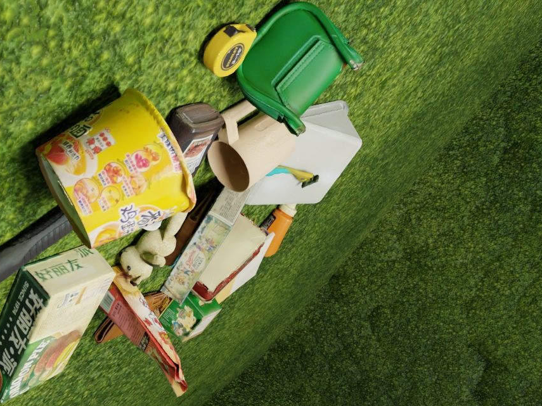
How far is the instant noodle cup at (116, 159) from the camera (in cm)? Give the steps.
Edge pixels: (86, 117), (147, 226)
Physical size ≈ 12.2 cm
Apparent size = √((147 - 86)² + (226 - 117)²) = 125 px
Focal length ≈ 580 px
Depth = focal length · physical size / apparent size = 580 · 12.2 / 125 = 56.6 cm
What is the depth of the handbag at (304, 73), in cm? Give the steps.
Edge pixels: (331, 21), (255, 107)
Physical size ≈ 13.8 cm
Apparent size = √((331 - 255)² + (107 - 21)²) = 115 px
Depth = focal length · physical size / apparent size = 580 · 13.8 / 115 = 69.6 cm
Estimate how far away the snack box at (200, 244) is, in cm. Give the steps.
Edge pixels: (247, 188), (173, 299)
Physical size ≈ 21.5 cm
Apparent size = √((247 - 173)² + (299 - 188)²) = 133 px
Depth = focal length · physical size / apparent size = 580 · 21.5 / 133 = 93.8 cm
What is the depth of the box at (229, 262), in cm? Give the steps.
Edge pixels: (253, 221), (203, 299)
Physical size ≈ 17.4 cm
Apparent size = √((253 - 203)² + (299 - 221)²) = 93 px
Depth = focal length · physical size / apparent size = 580 · 17.4 / 93 = 108.5 cm
